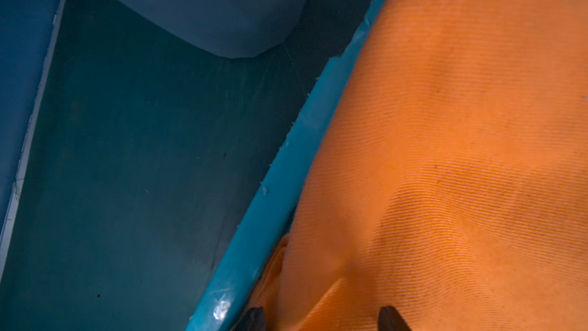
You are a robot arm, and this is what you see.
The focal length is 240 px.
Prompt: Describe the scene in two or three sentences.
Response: A large piece of ribbed orange fabric fills the right side of the view, with some folds near the bottom. A glossy blue edge runs diagonally beside it, and to the left is a dark teal surface with a blue shape at the top. Two dark tips, probably the gripper's, show at the bottom edge.

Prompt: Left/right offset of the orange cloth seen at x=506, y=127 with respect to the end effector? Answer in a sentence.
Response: The horizontal offset in the image from the tool tip to the orange cloth seen at x=506, y=127 is 71 mm right.

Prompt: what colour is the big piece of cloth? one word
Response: Orange

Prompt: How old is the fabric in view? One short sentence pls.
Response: I can't tell its age from a photo.

